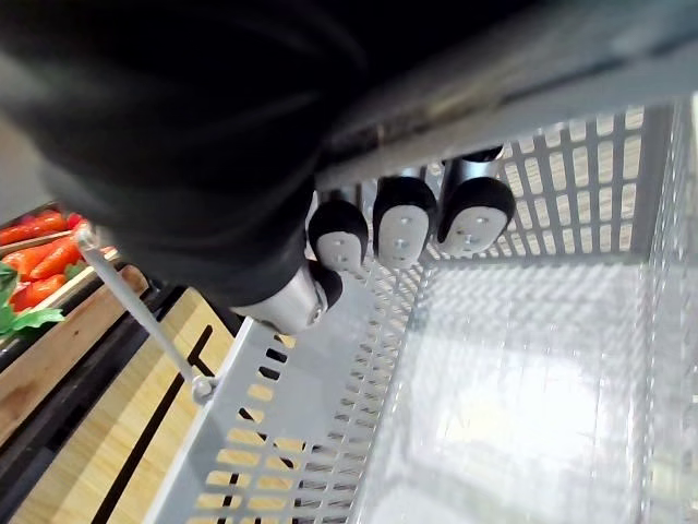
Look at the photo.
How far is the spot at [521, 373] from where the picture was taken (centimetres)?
~27.7 centimetres
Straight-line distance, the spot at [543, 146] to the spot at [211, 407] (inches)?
~10.0 inches
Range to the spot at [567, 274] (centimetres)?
~29.1 centimetres
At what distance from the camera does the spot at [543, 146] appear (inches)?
~8.2 inches
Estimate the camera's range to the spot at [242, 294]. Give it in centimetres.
~8.2 centimetres
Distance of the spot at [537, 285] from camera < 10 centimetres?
no
